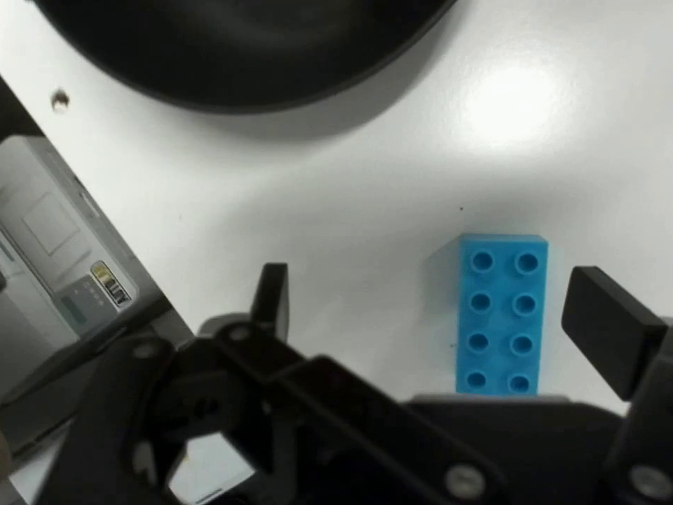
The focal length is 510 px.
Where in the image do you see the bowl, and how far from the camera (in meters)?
[245, 78], 0.189 meters

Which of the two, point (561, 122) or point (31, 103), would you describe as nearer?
point (561, 122)

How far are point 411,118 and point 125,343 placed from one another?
0.15 m

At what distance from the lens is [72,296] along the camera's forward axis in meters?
0.98

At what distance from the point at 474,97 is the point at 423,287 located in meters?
0.08

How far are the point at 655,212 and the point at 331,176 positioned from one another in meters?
0.13

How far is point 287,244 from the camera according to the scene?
0.24 meters

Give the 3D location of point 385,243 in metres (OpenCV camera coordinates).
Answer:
(0.022, -0.004, 0.228)

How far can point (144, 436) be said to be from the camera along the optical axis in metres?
0.08

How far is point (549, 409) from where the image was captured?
0.09m

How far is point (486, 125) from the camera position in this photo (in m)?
0.21

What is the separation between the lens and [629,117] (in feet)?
0.66

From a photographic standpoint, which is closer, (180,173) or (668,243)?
(668,243)

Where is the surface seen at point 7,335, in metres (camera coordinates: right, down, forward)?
(-0.588, 0.149, 0.913)

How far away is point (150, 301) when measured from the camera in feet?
3.34

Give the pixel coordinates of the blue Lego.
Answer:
[501,315]

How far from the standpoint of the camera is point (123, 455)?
3.09 inches

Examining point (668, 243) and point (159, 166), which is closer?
point (668, 243)

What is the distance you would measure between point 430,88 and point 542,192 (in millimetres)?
63
